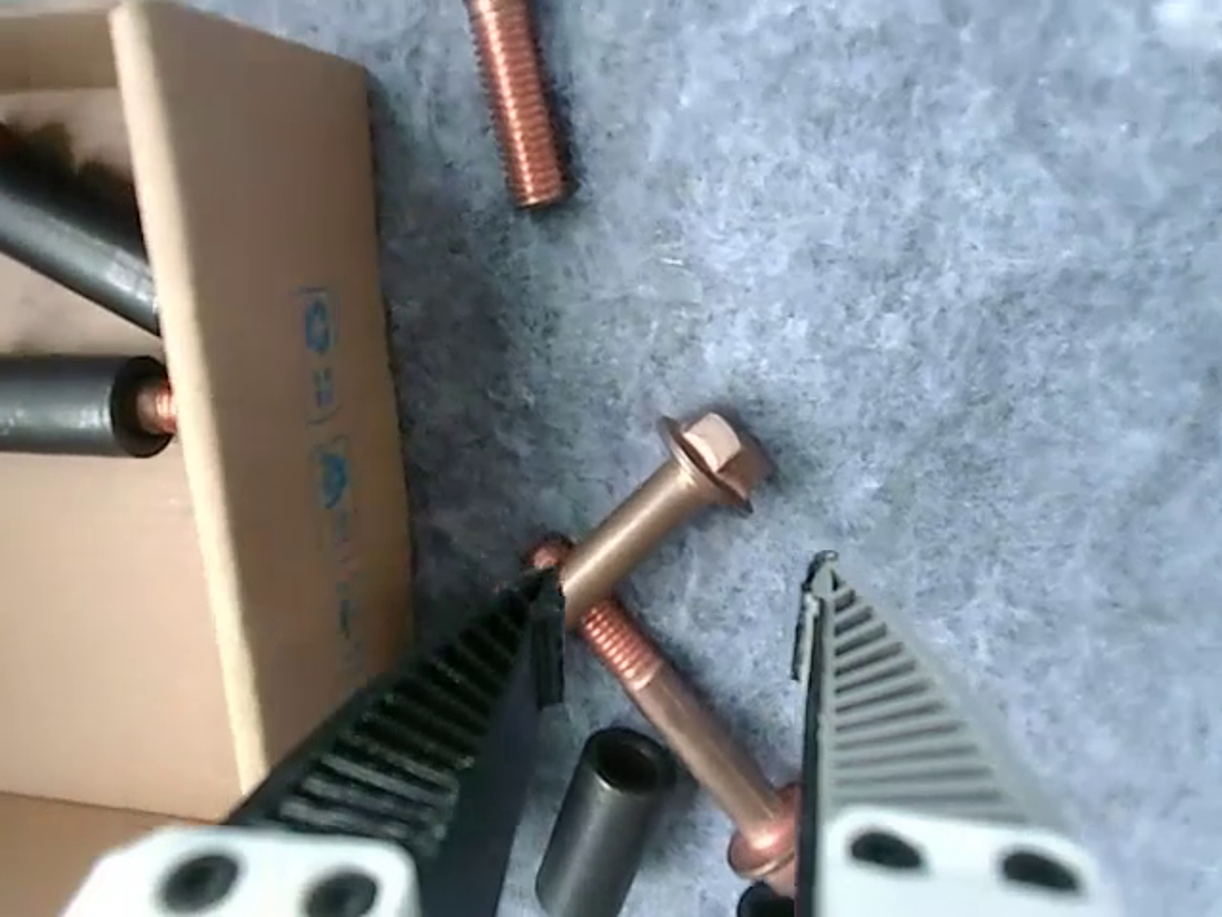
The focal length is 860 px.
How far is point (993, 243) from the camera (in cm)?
12.6
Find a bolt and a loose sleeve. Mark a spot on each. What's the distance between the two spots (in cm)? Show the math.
Bolt: at (518, 115), depth ≈ 12.7 cm
Loose sleeve: at (608, 820), depth ≈ 15.3 cm
Gap in the image plane ≈ 11.5 cm
Depth gap = 15.3 − 12.7 = 2.6 cm
Distance = √(gap in the image plane² + depth gap²) = √(11.5² + 2.6²) = 11.8 cm
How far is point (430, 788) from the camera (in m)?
0.087
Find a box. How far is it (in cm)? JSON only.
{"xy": [251, 440], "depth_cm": 11.0}
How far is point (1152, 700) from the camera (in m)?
0.143
